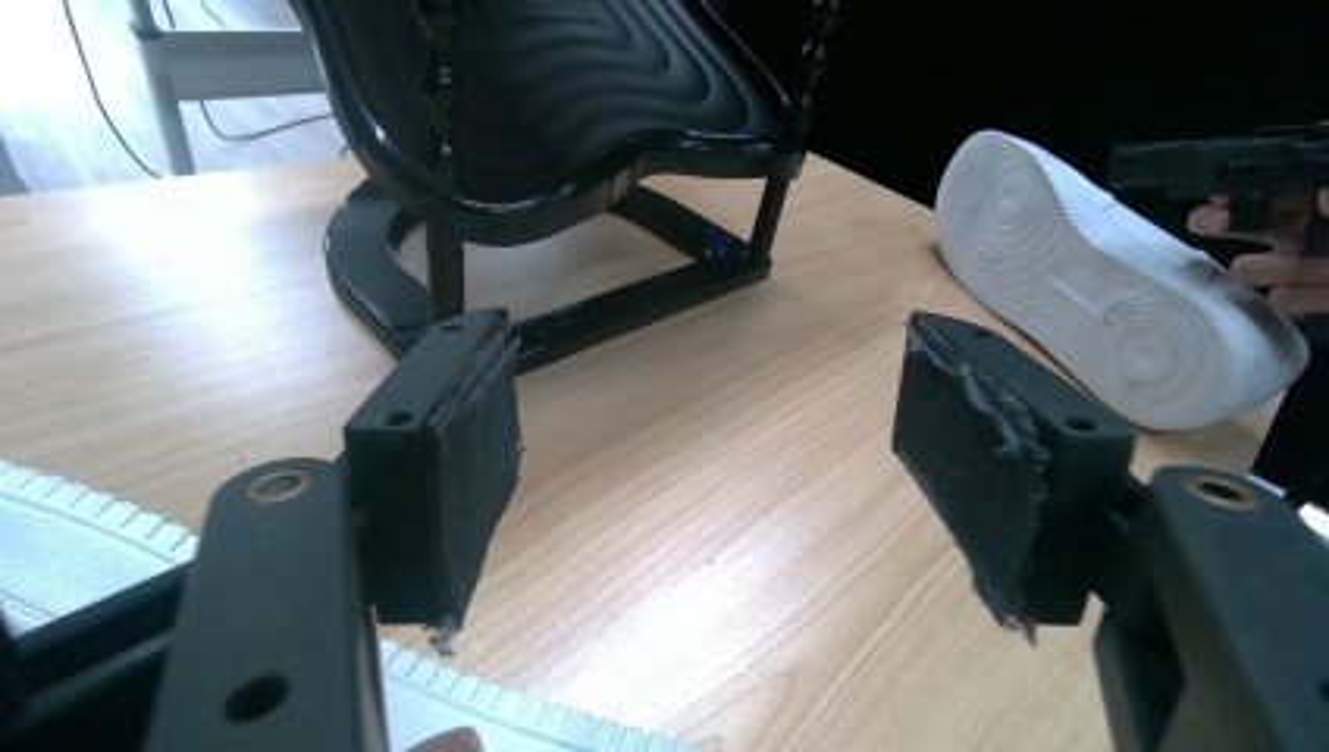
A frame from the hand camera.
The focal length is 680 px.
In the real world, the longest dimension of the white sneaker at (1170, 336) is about 25.9 cm.
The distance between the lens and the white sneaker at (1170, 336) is 39.9 cm.
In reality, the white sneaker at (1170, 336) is 10.2 cm wide.
